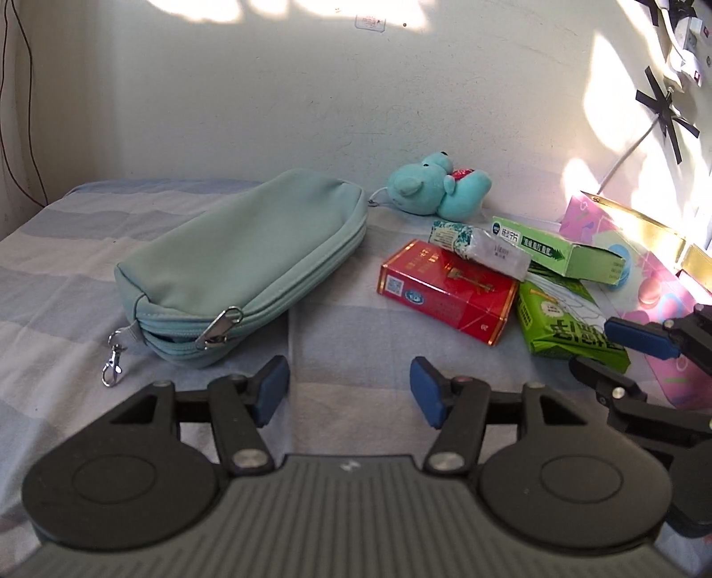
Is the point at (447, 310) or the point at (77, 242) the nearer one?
The point at (447, 310) is nearer the lens.
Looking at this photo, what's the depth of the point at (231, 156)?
The point at (231, 156) sits about 0.388 meters away.
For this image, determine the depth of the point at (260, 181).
0.399 meters.
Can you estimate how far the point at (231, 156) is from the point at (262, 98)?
Just about 0.087 meters.
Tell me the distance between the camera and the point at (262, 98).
0.345 meters.
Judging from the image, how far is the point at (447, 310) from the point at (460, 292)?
Just about 0.014 meters.
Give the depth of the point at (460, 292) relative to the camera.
Its depth is about 0.202 meters.
